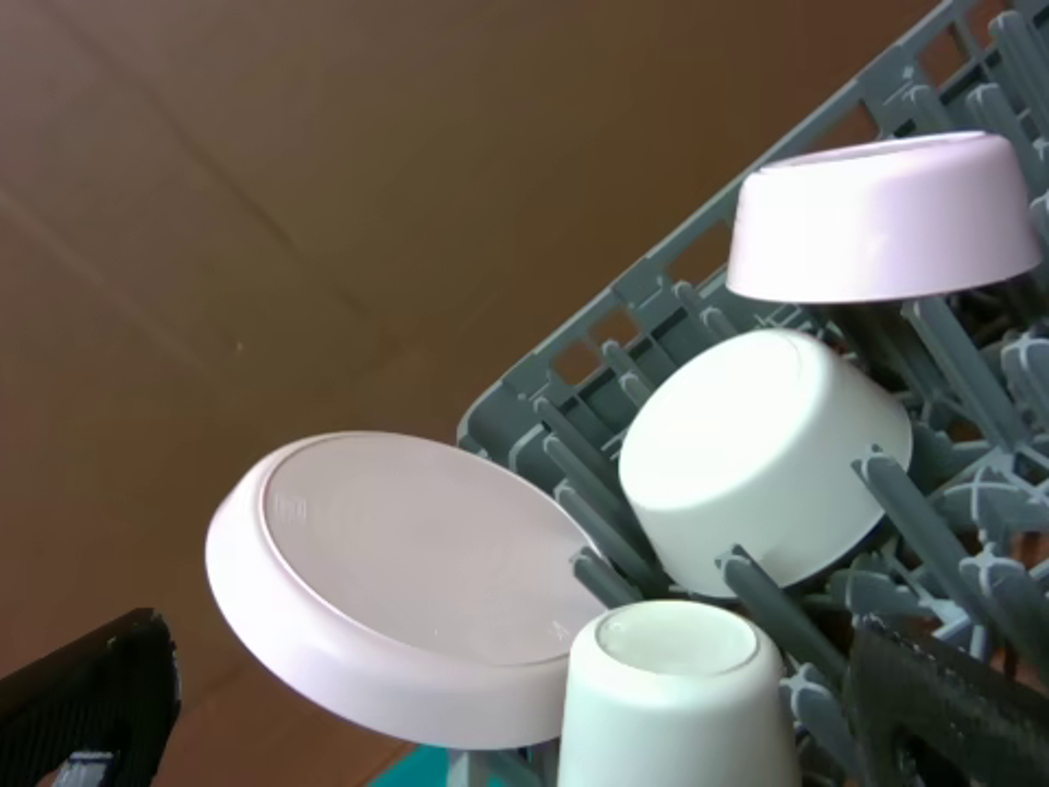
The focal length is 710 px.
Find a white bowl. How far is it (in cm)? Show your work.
Location: (750, 429)
Edge pixels: (640, 522), (890, 397)
Size in the image = sqrt((890 - 640)^2 + (522 - 397)^2) = 280 px
Physical size: about 10.5 cm
Depth = focal length * physical size / size in the image = 710 * 10.5 / 280 = 26.6 cm
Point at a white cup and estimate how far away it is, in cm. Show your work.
Location: (678, 720)
Edge pixels: (567, 694), (776, 694)
Size in the image = 776 - 567 = 209 px
Physical size: about 5.4 cm
Depth = focal length * physical size / size in the image = 710 * 5.4 / 209 = 18.3 cm
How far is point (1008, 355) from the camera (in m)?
0.207
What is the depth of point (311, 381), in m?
0.628
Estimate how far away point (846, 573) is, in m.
0.250
